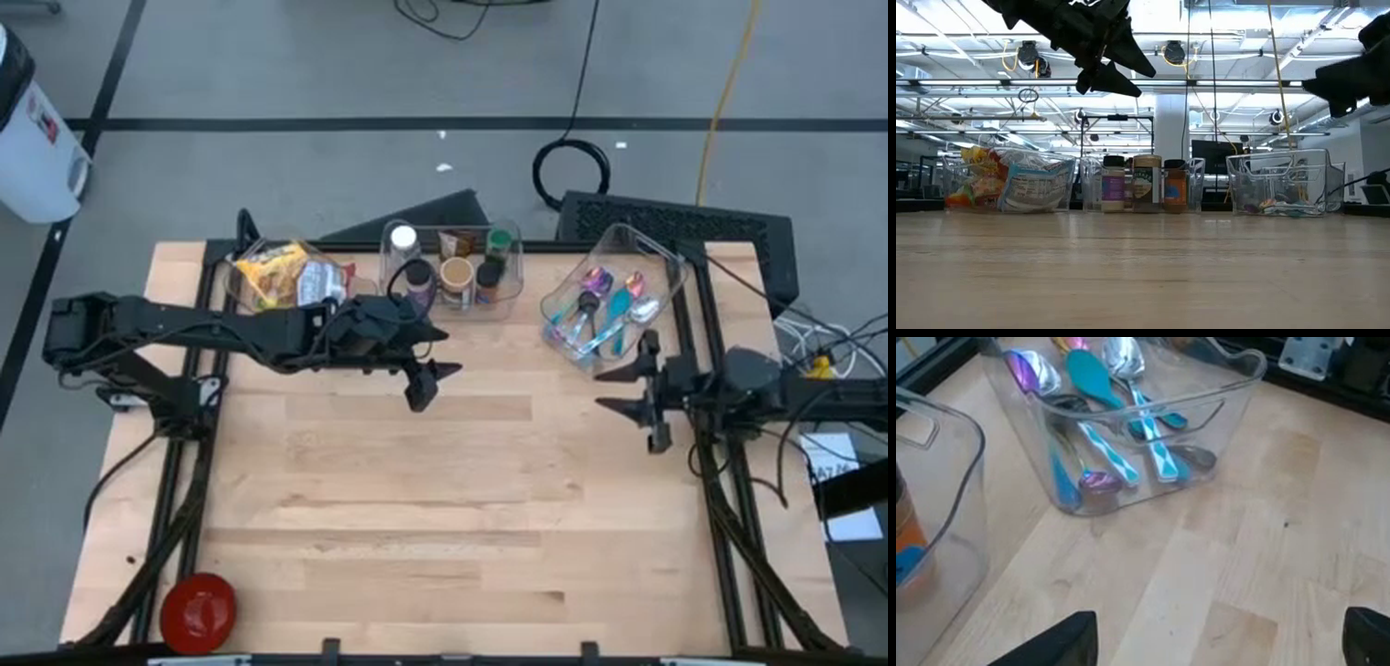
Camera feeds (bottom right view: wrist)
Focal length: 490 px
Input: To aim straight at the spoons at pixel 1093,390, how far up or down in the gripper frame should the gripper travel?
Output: up 3.0 centimetres
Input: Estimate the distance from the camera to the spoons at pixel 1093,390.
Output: about 44.8 centimetres
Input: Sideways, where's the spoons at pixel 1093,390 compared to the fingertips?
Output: left 8.4 centimetres
